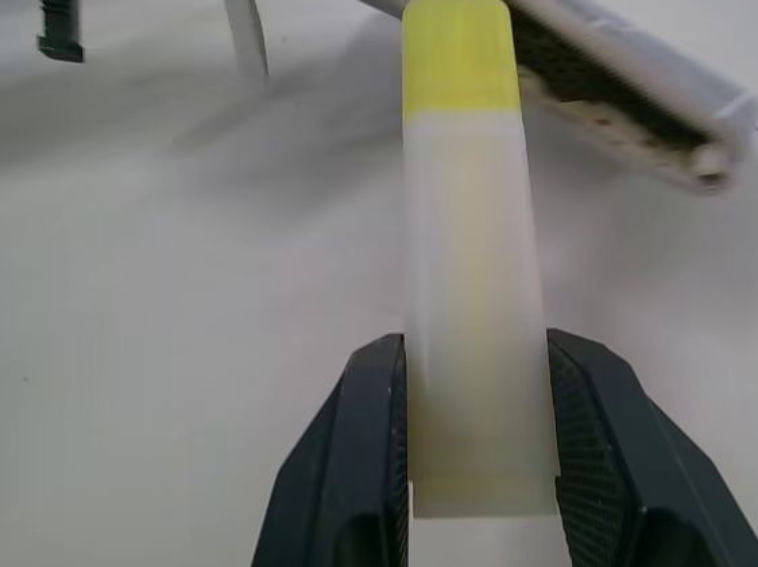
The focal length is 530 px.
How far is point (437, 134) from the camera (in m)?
0.10
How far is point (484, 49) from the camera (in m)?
0.11
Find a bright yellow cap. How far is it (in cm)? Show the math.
Pixel: (456, 39)
Endpoints: (403, 59), (512, 51)
Size in pixels = √((512 − 403)² + (59 − 51)²) = 109 px
Physical size ≈ 2.2 cm
Depth = focal length × physical size ÷ size in pixels = 530 × 2.2 ÷ 109 = 10.7 cm
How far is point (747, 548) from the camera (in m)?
0.06
